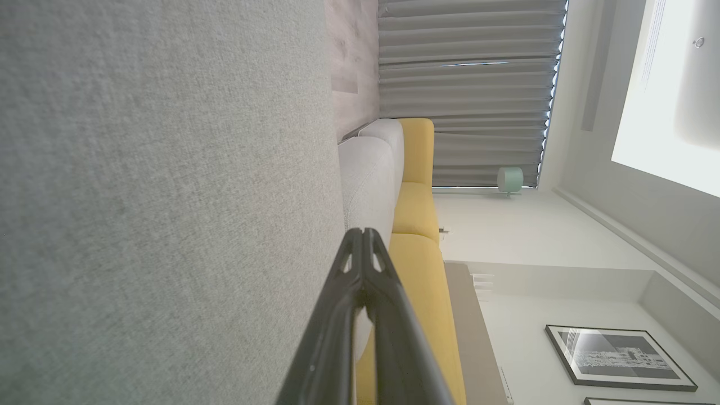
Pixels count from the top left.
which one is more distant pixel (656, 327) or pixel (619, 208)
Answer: pixel (619, 208)
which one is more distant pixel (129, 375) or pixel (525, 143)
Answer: pixel (525, 143)
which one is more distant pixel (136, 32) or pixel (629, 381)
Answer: pixel (629, 381)
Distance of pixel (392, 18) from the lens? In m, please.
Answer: 3.14
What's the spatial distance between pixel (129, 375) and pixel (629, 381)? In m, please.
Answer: 2.11
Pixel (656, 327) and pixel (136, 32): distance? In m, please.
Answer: 2.71
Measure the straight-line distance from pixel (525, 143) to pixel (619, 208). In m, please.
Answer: 1.30
